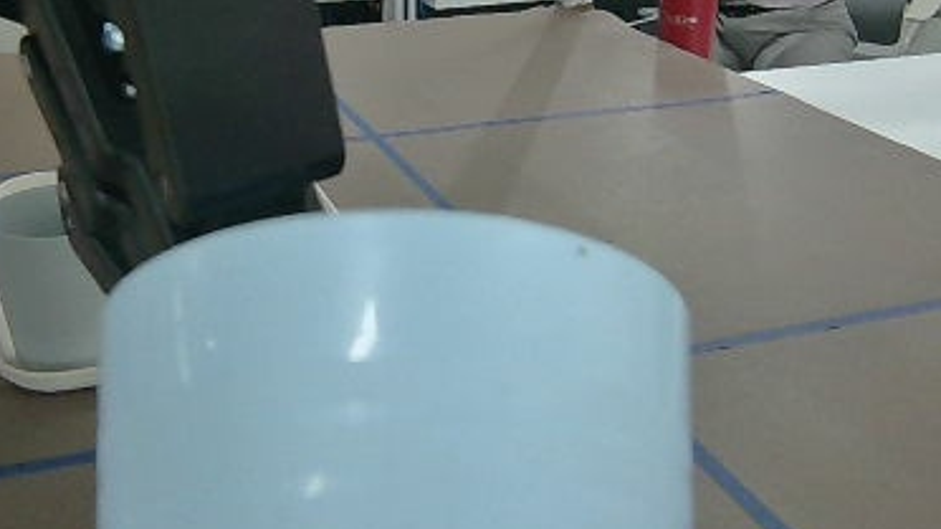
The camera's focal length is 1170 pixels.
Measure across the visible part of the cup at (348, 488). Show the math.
Physical size ≈ 8.1 cm
Edge pixels: (99, 488), (689, 488)
Apparent size = 689 - 99 = 590 px
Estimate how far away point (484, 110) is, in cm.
104.5
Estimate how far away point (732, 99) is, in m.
1.074
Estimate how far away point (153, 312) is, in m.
0.157
